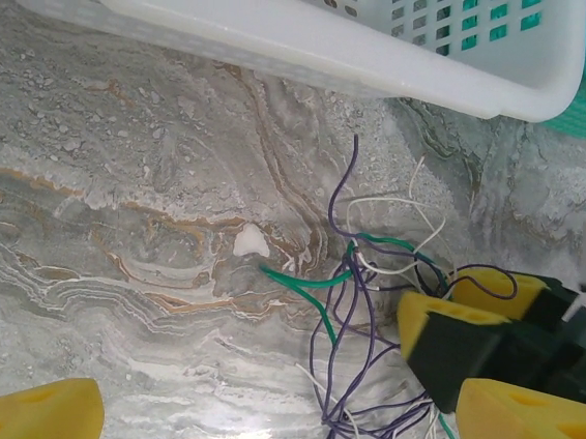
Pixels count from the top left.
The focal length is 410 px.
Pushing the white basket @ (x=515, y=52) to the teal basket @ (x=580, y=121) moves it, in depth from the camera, farther
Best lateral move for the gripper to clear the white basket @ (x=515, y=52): left.
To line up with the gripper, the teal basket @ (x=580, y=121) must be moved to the left in this image.
